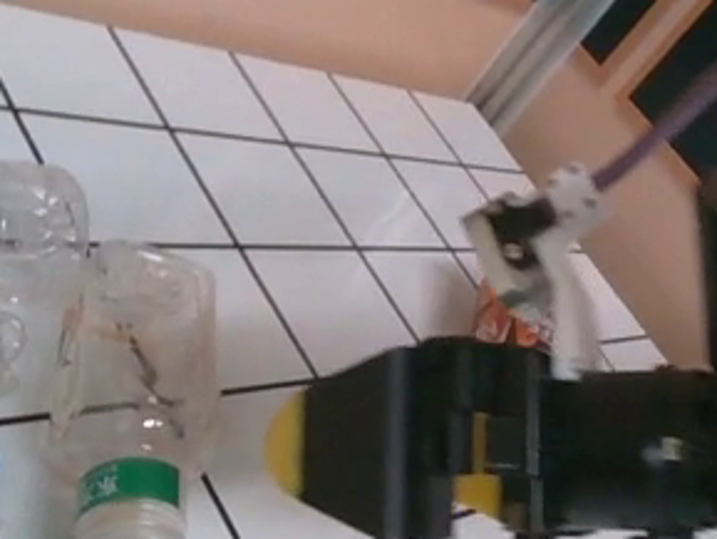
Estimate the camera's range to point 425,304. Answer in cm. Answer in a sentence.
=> Seen from the camera, point 425,304 lies at a depth of 67.0 cm.
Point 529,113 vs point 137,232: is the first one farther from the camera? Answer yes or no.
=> yes
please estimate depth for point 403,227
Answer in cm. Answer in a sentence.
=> From the look of it, point 403,227 is 72.3 cm from the camera.
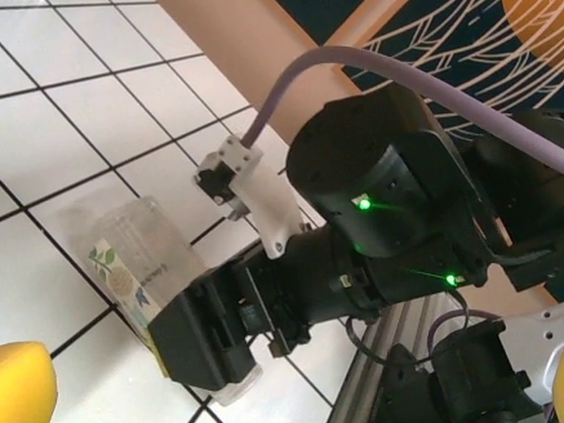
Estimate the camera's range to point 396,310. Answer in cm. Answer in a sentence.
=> Seen from the camera, point 396,310 lies at a depth of 64.5 cm.
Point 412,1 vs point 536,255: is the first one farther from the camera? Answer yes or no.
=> yes
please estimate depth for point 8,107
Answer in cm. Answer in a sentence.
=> From the look of it, point 8,107 is 43.1 cm from the camera.
